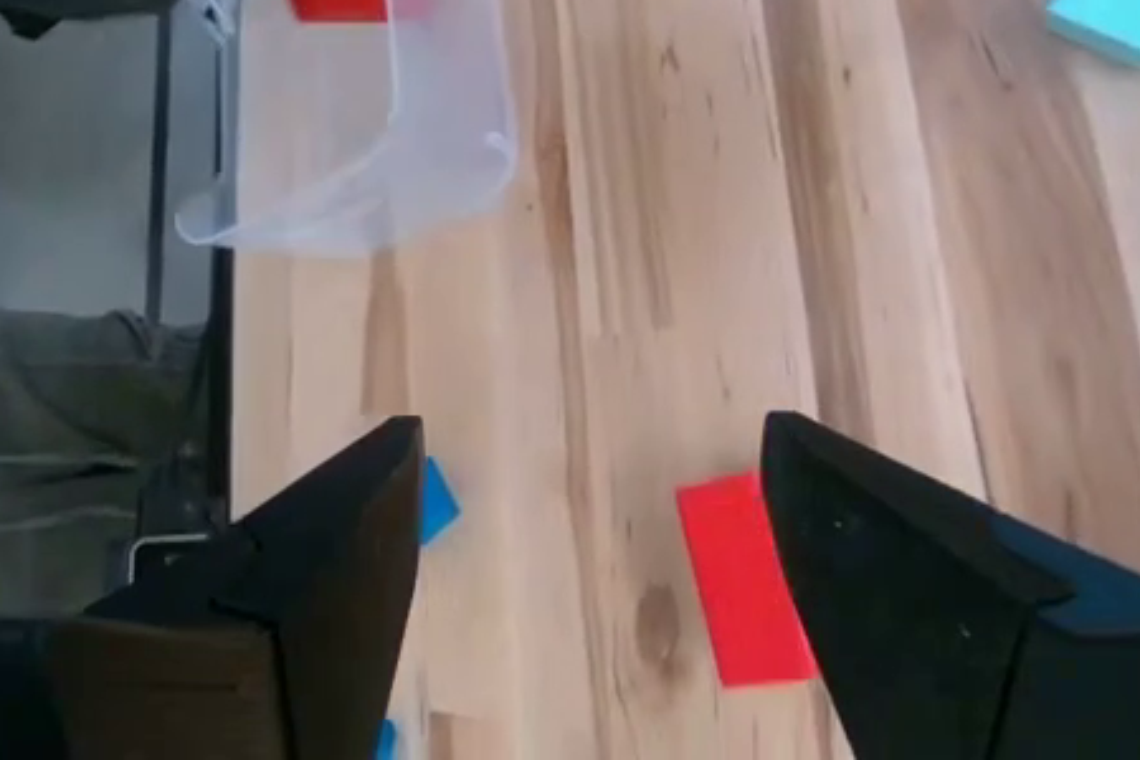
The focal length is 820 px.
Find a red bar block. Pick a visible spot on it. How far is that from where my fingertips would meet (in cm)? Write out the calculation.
Where the fingertips would meet: at (605, 445), depth ≈ 10.9 cm
Red bar block: at (753, 624), depth ≈ 24.1 cm
Forward = object depth - fingertip depth = 24.1 - 10.9 = 13.2 cm
Right of the fingertips ≈ 5.7 cm
Down from the fingertips ≈ 7.5 cm
Straight-line distance = √(forward² + right² + down²) = √(13.2² + 5.7² + 7.5²) = 16.2 cm
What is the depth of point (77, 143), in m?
2.42
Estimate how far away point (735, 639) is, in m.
0.24
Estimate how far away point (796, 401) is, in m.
0.27
